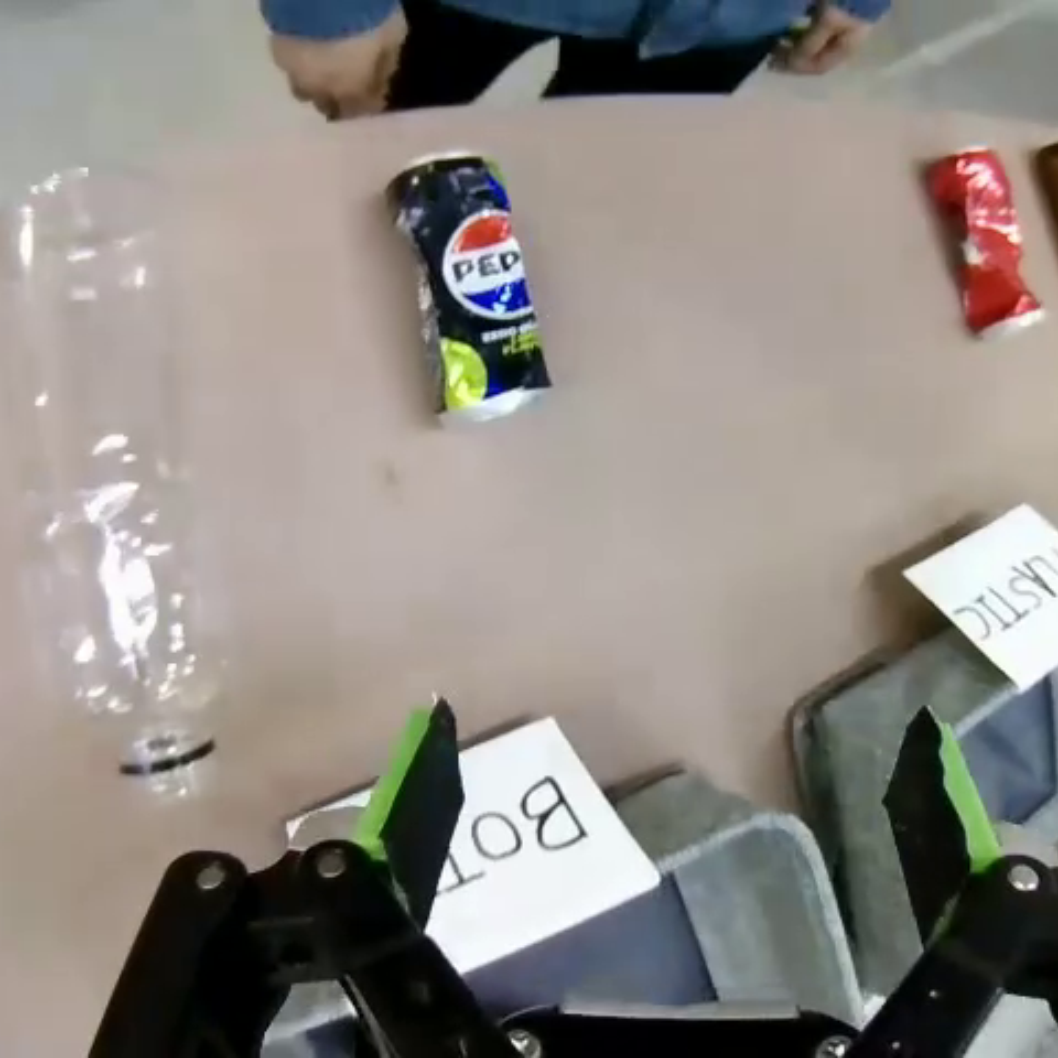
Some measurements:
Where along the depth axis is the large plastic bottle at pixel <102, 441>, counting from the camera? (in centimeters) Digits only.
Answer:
28.7
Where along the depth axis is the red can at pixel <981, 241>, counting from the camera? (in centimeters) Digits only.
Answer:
47.1
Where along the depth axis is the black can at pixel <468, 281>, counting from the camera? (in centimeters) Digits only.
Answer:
31.1
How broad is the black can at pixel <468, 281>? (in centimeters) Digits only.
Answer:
4.5
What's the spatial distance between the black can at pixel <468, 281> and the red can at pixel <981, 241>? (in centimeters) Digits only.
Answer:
35.7
